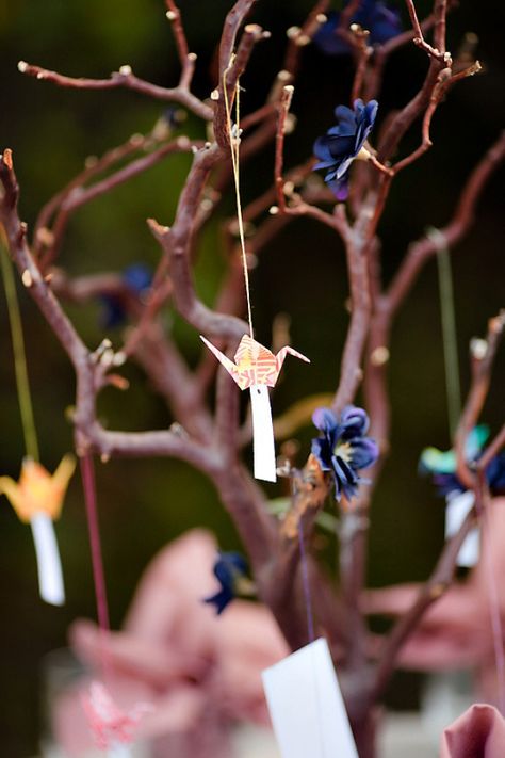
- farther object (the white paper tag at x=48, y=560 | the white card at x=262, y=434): The white paper tag.
